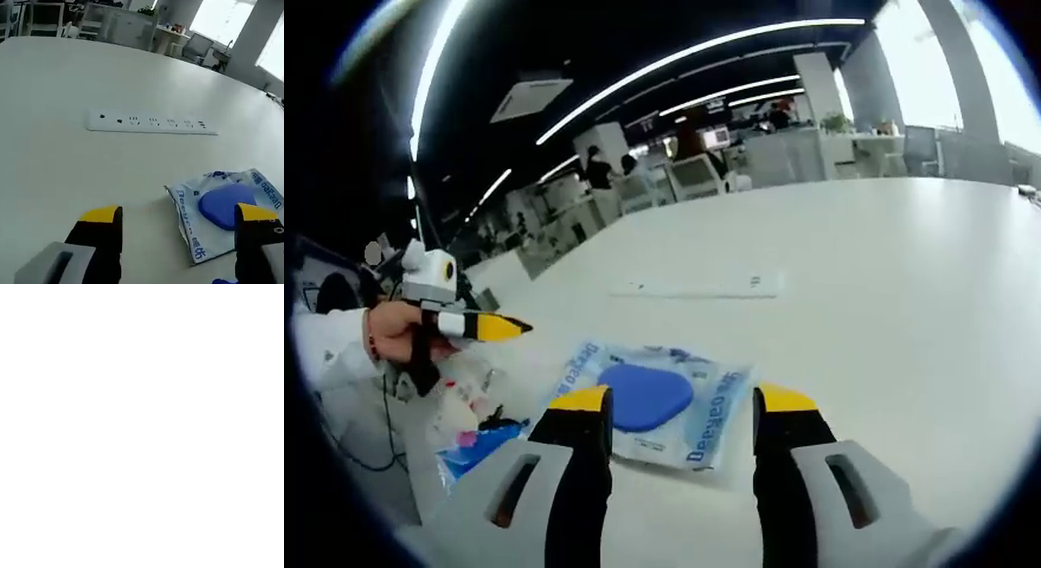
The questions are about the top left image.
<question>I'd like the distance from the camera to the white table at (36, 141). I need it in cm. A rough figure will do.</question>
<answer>Roughly 23 cm</answer>
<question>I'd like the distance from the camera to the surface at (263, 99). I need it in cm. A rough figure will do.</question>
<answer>Roughly 93 cm</answer>
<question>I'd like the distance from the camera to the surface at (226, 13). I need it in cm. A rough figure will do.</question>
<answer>Roughly 247 cm</answer>
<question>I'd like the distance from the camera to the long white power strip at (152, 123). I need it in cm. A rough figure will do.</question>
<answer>Roughly 34 cm</answer>
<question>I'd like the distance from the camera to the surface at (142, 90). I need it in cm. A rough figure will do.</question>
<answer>Roughly 43 cm</answer>
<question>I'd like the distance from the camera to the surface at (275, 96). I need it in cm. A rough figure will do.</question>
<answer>Roughly 116 cm</answer>
